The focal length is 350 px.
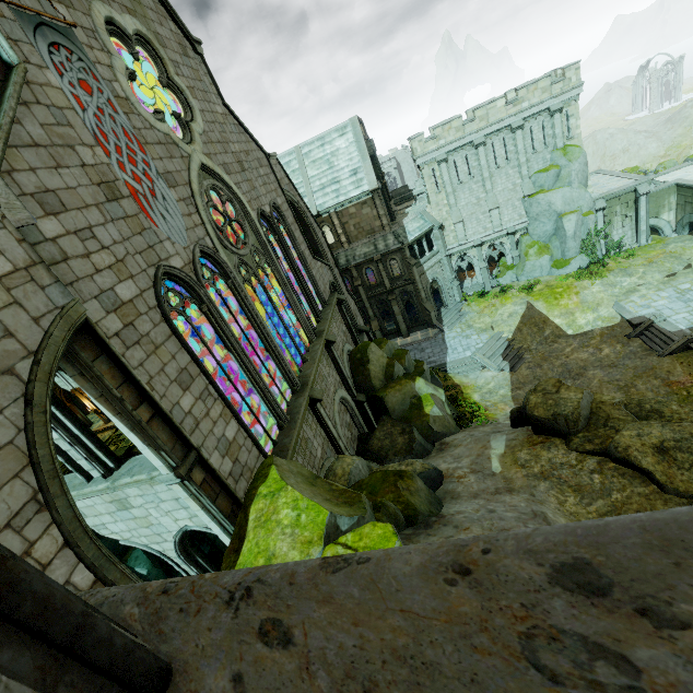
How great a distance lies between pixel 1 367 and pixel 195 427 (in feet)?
13.9

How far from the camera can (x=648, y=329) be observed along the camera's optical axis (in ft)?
82.7

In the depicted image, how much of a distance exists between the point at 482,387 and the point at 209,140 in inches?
947

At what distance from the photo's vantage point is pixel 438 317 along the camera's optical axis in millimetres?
36615

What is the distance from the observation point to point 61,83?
8201mm

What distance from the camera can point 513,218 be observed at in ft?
111

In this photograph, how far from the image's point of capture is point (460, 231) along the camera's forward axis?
34594 millimetres

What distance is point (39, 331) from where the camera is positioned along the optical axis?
6.07 m

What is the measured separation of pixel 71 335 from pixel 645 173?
6370 centimetres

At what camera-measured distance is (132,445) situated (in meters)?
27.1

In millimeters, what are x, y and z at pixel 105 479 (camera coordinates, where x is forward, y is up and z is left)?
(9366, -3559, 6461)

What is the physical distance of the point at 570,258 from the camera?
3285cm

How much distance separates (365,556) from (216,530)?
33.2 feet

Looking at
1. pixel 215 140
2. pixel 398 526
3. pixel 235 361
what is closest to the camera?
pixel 398 526

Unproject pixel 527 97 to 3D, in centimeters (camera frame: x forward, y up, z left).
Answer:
(2919, 2076, -1510)

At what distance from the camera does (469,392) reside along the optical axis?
27292 mm

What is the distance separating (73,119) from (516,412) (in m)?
20.3

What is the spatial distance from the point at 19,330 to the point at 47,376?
859 mm

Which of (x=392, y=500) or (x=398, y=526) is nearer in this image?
(x=398, y=526)

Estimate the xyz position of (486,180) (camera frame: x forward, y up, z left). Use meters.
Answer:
(32.56, 15.42, -13.07)

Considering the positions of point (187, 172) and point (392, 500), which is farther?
point (187, 172)

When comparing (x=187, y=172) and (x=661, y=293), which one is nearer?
(x=187, y=172)

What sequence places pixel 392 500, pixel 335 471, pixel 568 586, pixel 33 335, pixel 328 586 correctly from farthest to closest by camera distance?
pixel 335 471 > pixel 392 500 > pixel 33 335 > pixel 328 586 > pixel 568 586
